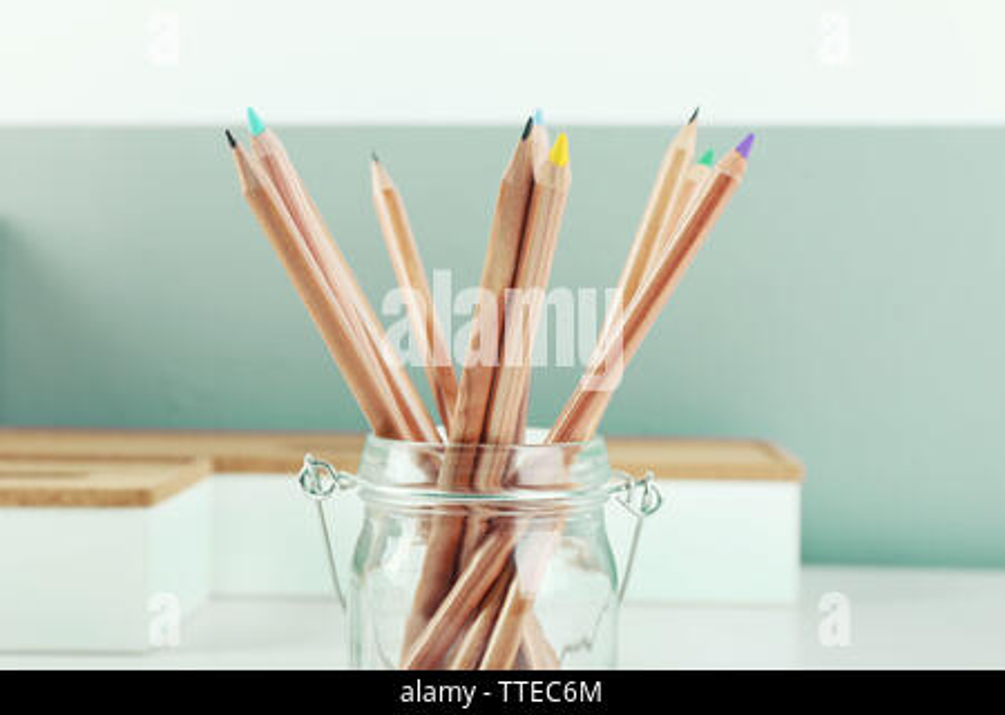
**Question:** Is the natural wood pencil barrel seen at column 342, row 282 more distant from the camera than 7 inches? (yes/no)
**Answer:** yes

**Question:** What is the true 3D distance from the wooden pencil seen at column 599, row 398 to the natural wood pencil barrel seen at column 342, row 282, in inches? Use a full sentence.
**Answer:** The segment joining the wooden pencil seen at column 599, row 398 and the natural wood pencil barrel seen at column 342, row 282 has a length of 3.2 inches.

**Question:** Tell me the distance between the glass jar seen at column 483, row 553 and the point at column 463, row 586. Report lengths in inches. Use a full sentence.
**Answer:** As the crow flies, the glass jar seen at column 483, row 553 to the point at column 463, row 586 is 0.4 inches.

